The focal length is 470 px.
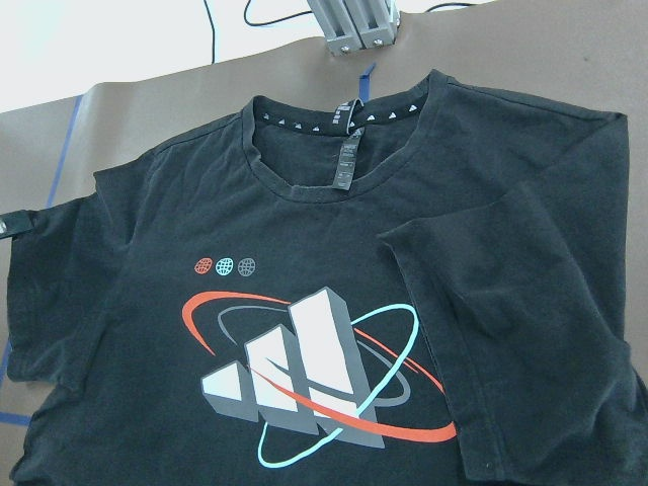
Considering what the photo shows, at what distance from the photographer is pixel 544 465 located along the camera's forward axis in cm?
28.6

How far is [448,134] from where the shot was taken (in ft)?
1.277

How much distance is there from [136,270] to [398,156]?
286 millimetres

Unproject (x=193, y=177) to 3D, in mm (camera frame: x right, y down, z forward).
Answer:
(-137, -67, 488)

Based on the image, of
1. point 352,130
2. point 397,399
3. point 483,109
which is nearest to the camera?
point 397,399

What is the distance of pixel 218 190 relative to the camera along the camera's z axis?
0.469 m

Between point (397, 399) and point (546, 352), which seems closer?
point (546, 352)

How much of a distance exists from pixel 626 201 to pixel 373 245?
18.3cm

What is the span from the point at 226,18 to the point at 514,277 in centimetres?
61.5

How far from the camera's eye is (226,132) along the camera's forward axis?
1.600 feet

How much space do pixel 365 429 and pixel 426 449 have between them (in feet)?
0.150

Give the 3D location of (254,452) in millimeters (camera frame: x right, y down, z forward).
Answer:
(-55, 165, 366)

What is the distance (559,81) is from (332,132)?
7.59 inches

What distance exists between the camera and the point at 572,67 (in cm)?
37.3

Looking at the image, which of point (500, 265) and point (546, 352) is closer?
point (546, 352)

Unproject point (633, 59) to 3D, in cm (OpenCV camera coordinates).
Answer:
(23.6, -14.0, 35.7)

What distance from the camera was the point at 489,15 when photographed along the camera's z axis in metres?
0.417

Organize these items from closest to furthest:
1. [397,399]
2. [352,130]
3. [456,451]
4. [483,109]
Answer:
[456,451], [397,399], [483,109], [352,130]

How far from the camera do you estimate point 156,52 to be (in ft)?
2.492

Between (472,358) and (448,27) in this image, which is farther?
(448,27)

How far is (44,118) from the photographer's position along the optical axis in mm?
637

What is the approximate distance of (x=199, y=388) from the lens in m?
0.403

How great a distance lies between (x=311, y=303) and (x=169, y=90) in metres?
0.330
